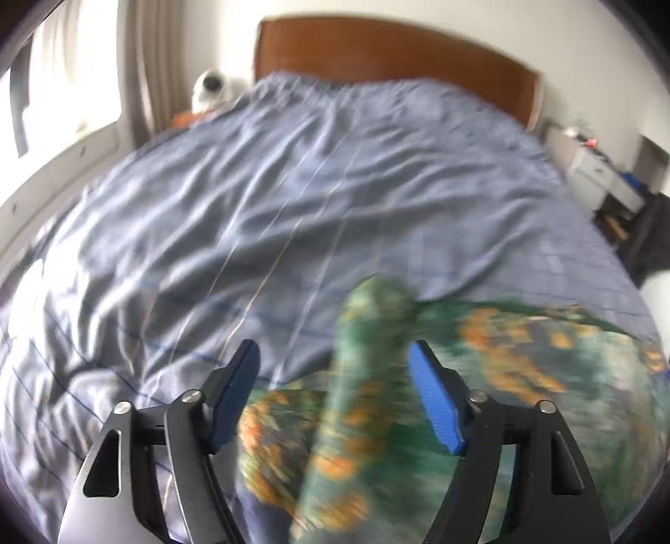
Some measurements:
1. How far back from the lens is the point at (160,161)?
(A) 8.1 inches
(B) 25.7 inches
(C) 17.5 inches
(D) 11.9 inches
C
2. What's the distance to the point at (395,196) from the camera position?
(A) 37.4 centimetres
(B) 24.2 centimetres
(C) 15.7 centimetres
A
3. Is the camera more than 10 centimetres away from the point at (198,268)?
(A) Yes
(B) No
A
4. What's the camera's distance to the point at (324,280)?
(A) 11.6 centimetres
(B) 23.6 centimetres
B
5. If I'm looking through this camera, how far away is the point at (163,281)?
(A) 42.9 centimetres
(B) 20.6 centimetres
B
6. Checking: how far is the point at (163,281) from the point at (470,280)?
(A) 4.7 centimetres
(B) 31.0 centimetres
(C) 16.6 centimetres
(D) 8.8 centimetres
B
